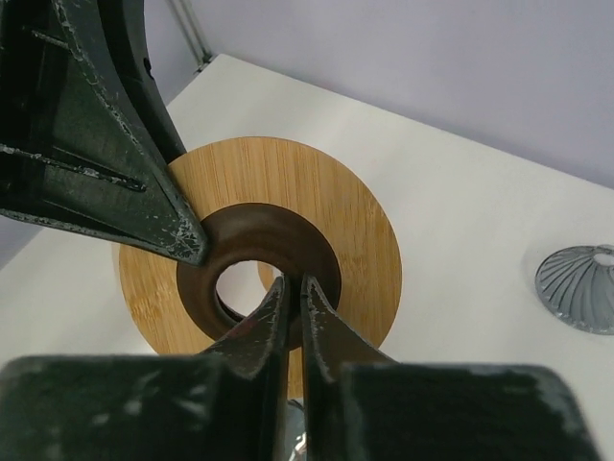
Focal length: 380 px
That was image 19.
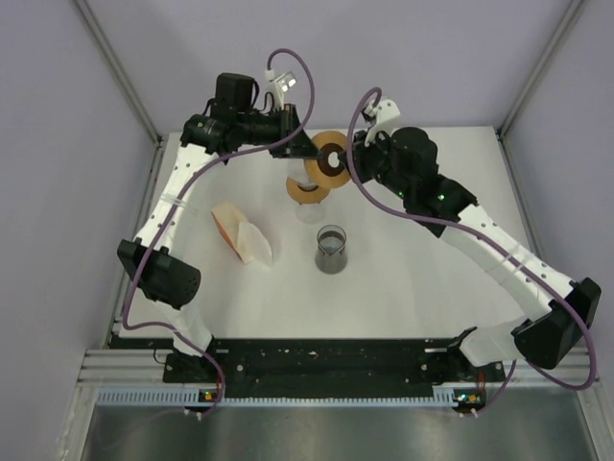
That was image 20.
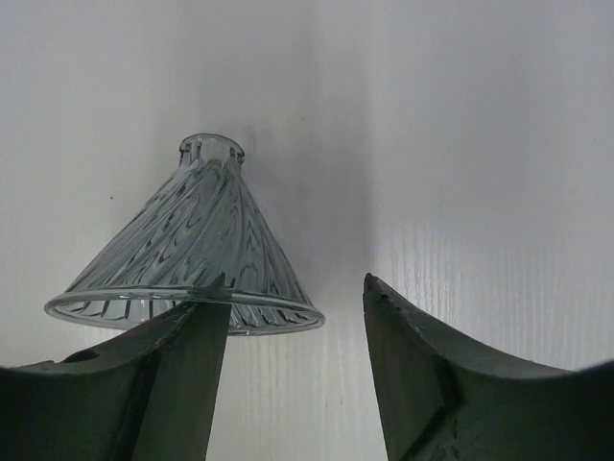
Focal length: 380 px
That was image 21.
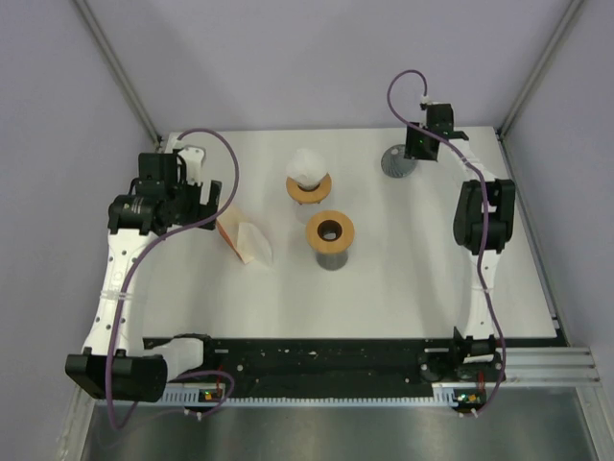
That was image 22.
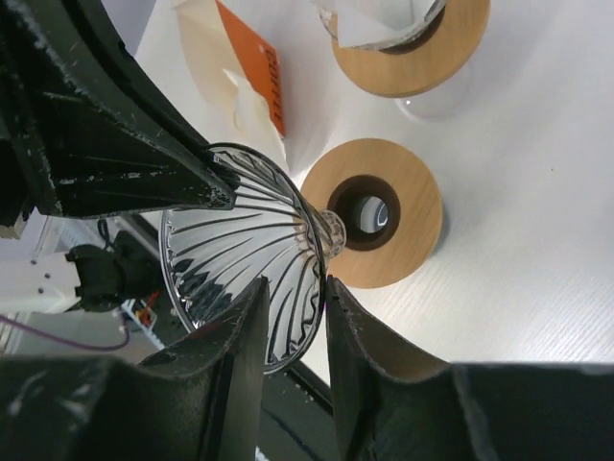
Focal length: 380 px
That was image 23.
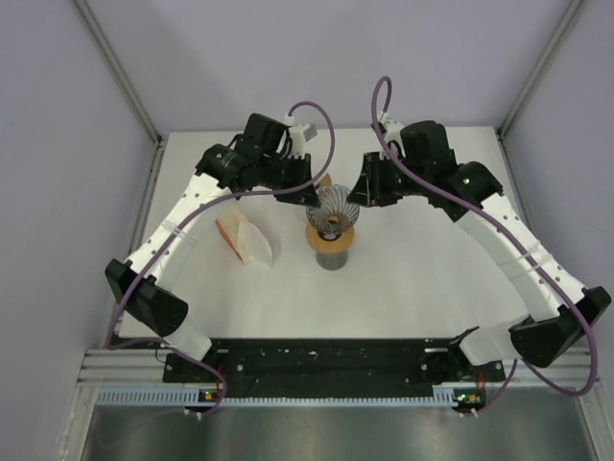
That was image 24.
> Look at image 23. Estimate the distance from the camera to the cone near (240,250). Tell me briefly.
It's roughly 0.220 m from the lens.
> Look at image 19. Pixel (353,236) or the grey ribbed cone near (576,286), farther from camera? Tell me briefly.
Farther: the grey ribbed cone near (576,286)
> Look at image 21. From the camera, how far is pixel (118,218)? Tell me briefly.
Pixel (118,218) sits about 0.208 m away.
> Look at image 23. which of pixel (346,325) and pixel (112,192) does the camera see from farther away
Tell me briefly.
It's pixel (112,192).
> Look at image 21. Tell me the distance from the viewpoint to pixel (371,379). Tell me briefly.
Around 0.204 m.
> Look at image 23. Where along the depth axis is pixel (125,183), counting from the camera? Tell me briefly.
0.172 m or so.
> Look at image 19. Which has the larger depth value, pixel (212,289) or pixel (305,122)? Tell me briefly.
Pixel (305,122) is more distant.
